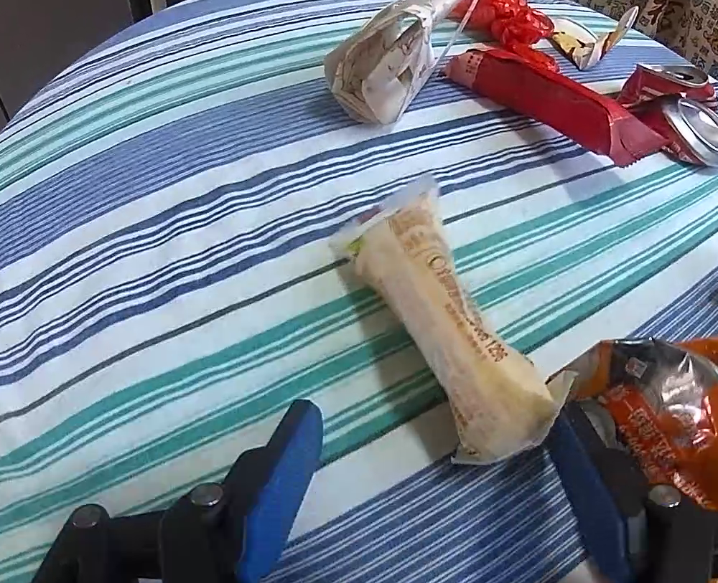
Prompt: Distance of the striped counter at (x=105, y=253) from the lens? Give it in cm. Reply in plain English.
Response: The range from the camera to the striped counter at (x=105, y=253) is 15.2 centimetres.

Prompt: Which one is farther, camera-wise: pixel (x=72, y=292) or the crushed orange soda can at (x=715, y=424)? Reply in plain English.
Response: In this photo, of pixel (x=72, y=292) and the crushed orange soda can at (x=715, y=424), the more distant one is pixel (x=72, y=292).

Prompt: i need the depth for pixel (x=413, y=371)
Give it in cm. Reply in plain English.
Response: The z-distance from the camera to pixel (x=413, y=371) is 13.0 centimetres.

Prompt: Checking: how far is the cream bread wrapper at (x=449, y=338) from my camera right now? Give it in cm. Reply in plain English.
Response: Along the camera's viewing axis, the cream bread wrapper at (x=449, y=338) is 11.4 centimetres out.

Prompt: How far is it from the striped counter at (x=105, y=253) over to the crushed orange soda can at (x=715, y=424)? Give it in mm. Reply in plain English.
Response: Measured in 3D, the distance from the striped counter at (x=105, y=253) to the crushed orange soda can at (x=715, y=424) is 210 millimetres.

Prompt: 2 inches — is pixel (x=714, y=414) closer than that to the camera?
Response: No.

